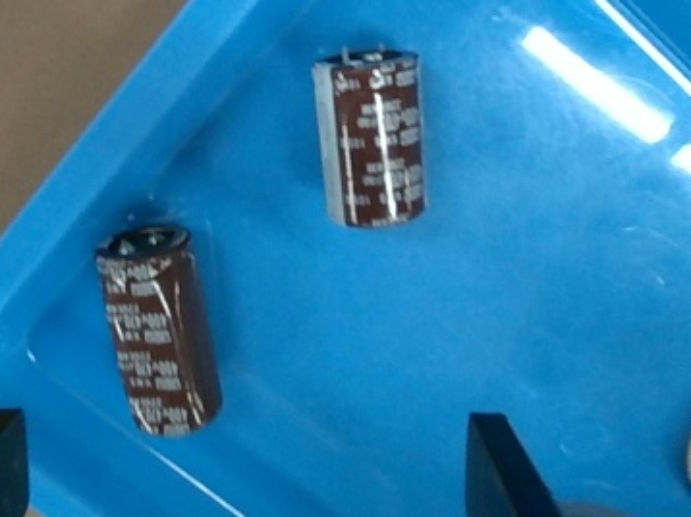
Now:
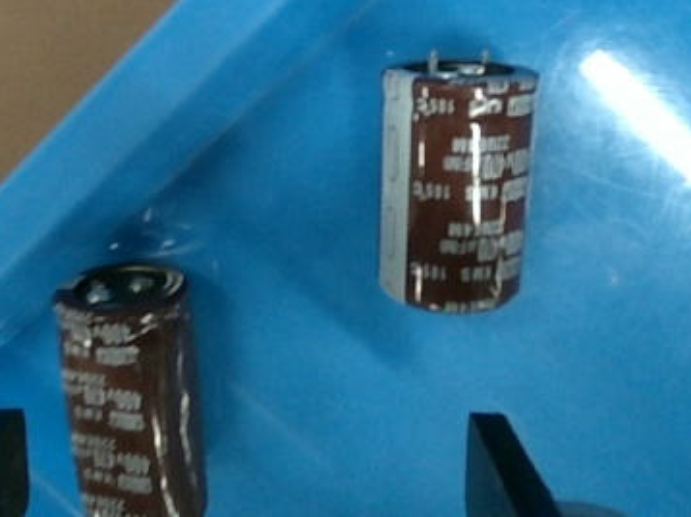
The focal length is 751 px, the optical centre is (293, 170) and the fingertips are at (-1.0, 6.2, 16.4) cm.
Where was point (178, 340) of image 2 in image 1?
[187, 274]
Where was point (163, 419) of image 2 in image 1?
[182, 335]
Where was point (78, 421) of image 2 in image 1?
[120, 342]
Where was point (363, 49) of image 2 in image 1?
[301, 49]
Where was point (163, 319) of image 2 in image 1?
[175, 260]
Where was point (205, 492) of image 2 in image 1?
[219, 387]
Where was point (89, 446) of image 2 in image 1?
[131, 360]
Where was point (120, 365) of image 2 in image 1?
[149, 295]
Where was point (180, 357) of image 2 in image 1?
[190, 287]
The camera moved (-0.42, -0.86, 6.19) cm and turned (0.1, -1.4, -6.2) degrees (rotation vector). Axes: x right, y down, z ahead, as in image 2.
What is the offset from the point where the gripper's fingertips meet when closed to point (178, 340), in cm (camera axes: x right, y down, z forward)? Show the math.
Same point in image 1: (187, 274)
Lens distortion: small
With the camera's turn undone = (187, 274) rotated by (-0.1, 1.4, 6.2) degrees = (195, 264)
Shift in y = 264 - 340 = -76 px
Pixels from centre = 264 - 170 = 94 px
Depth = (focal length · move down - pixels from centre · move ahead) / shift = (751 · (-0.86) - 94 · 6.19) / (-76) = (-645.86 - 581.86) / (-76) = -1227.72 / (-76) = 16.2 cm
Right of the camera = (x - centre x) · depth / focal length = (178 - 293) · 16.2 / 751 = -2.5 cm
Down from the camera = (y - centre y) · depth / focal length = (340 - 170) · 16.2 / 751 = 3.7 cm
Offset = (right, down, depth) - fingertips = (-2.5, 3.7, 16.2) - (-1.0, 6.2, 16.4) = (-1.5, -2.5, -0.2) cm
Between the fingers? no
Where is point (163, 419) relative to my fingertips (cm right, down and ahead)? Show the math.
Same point in image 1: (182, 335)
Lens distortion: small
With the camera's turn undone = (182, 335) rotated by (-0.1, 1.4, 6.2) degrees = (183, 324)
Shift in y = 324 - 419 = -95 px
Pixels from centre = 324 - 170 = 154 px
Depth = (focal length · move down - pixels from centre · move ahead) / shift = (751 · (-0.86) - 154 · 6.19) / (-95) = (-645.86 - 953.26) / (-95) = -1599.12 / (-95) = 16.8 cm
Right of the camera = (x - centre x) · depth / focal length = (163 - 293) · 16.8 / 751 = -2.9 cm
Down from the camera = (y - centre y) · depth / focal length = (419 - 170) · 16.8 / 751 = 5.6 cm
Offset = (right, down, depth) - fingertips = (-2.9, 5.6, 16.8) - (-1.0, 6.2, 16.4) = (-1.9, -0.6, 0.4) cm
Between the fingers? yes
